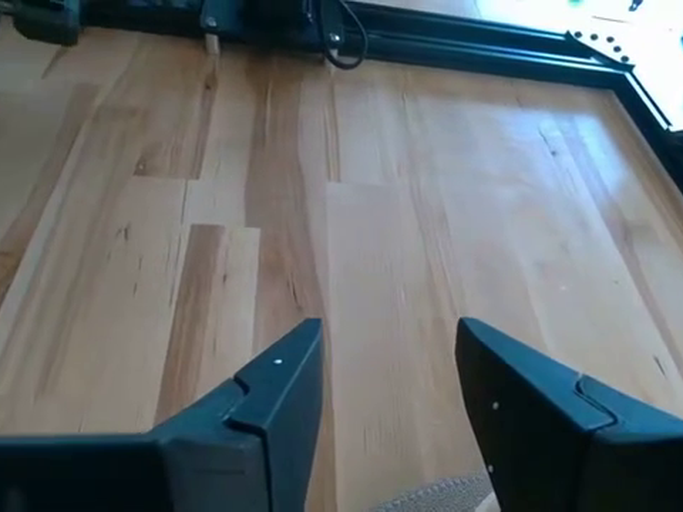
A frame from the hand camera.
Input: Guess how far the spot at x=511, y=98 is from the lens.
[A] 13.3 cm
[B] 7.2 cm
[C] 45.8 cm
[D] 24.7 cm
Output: [C] 45.8 cm
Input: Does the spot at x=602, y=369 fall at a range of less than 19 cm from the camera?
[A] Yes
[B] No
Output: [B] No
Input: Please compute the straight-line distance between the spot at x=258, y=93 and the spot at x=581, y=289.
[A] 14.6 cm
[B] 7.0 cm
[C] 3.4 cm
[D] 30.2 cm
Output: [D] 30.2 cm
